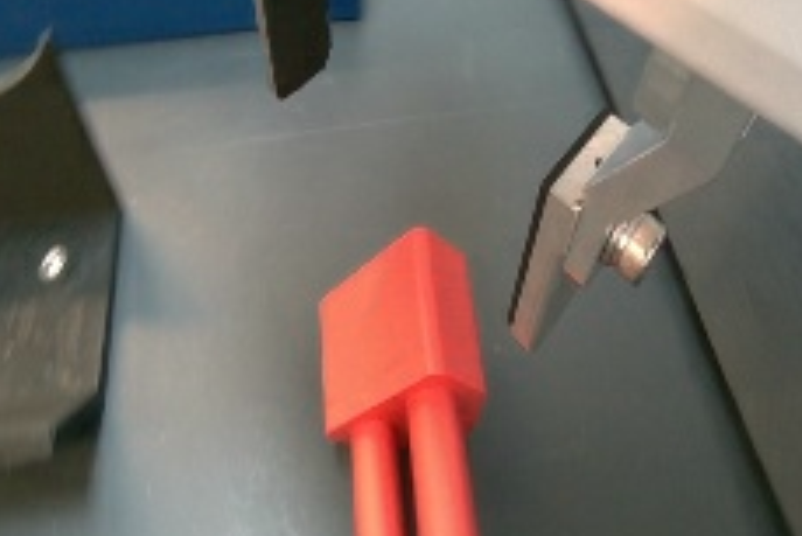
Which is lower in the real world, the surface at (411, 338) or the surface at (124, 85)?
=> surface at (124, 85)
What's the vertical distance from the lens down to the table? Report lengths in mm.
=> 203
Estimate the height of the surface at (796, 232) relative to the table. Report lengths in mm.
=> 40
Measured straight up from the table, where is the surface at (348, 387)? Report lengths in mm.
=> 30
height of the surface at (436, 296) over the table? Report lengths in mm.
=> 54
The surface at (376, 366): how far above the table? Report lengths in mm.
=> 40
